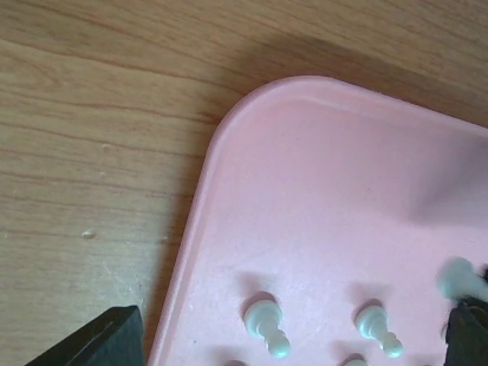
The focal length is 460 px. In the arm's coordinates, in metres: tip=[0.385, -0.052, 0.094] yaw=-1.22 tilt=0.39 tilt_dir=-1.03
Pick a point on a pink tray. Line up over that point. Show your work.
Pink tray: at (339, 193)
Where the gripper would land: (213, 196)
Error right in the picture ≈ 0.050 m
Error up in the picture ≈ -0.008 m
Picture right, in the arm's axes = (cos(yaw), sin(yaw)) = (cos(-1.22), sin(-1.22)) = (0.344, -0.939)
Picture up, in the arm's axes = (-sin(yaw), cos(yaw)) = (0.939, 0.344)
Move = error right × picture right + error up × picture up = 0.050 × (0.344, -0.939) + (-0.008) × (0.939, 0.344) = (0.010, -0.050) m
Target = tip + move = (0.385, -0.052) + (0.010, -0.050) = (0.395, -0.102) m
Length of the move = √(0.010² + (-0.050)²) = 0.051 m
Lined up before the move (within 0.02 m)? 0.051 ≥ 0.02, so no
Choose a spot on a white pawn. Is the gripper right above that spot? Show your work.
White pawn: at (371, 320)
Where the gripper would land: (213, 196)
Error right in the picture ≈ 0.066 m
Error up in the picture ≈ -0.070 m
Picture right, in the arm's axes = (cos(yaw), sin(yaw)) = (cos(-1.22), sin(-1.22)) = (0.344, -0.939)
Picture up, in the arm's axes = (-sin(yaw), cos(yaw)) = (0.939, 0.344)
Move = error right × picture right + error up × picture up = 0.066 × (0.344, -0.939) + (-0.070) × (0.939, 0.344) = (-0.043, -0.086) m
Target = tip + move = (0.385, -0.052) + (-0.043, -0.086) = (0.342, -0.138) m
Length of the move = √((-0.043)² + (-0.086)²) = 0.096 m
Lined up (within 0.02 m)? 0.096 ≥ 0.02, so no
